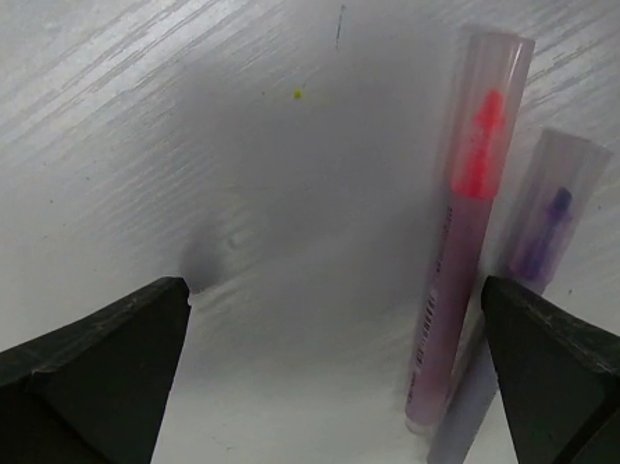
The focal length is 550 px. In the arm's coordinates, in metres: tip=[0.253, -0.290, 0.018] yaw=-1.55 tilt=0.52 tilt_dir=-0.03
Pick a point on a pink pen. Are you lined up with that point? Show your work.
Pink pen: at (498, 56)
Spot straight below the gripper: (334, 279)
Gap right in the picture ~ 0.040 m
Gap up in the picture ~ 0.060 m
Picture right, in the arm's axes = (cos(yaw), sin(yaw)) = (cos(-1.55), sin(-1.55)) = (0.021, -1.000)
Picture up, in the arm's axes = (-sin(yaw), cos(yaw)) = (1.000, 0.021)
Move = gap right * picture right + gap up * picture up = 0.040 * (0.021, -1.000) + 0.060 * (1.000, 0.021) = (0.061, -0.039) m
New position = tip + move = (0.253, -0.290) + (0.061, -0.039) = (0.314, -0.329) m
Length of the move = sqrt(0.061**2 + (-0.039)**2) = 0.072 m
Lined up (within 0.02 m)? 0.072 >= 0.02, so no
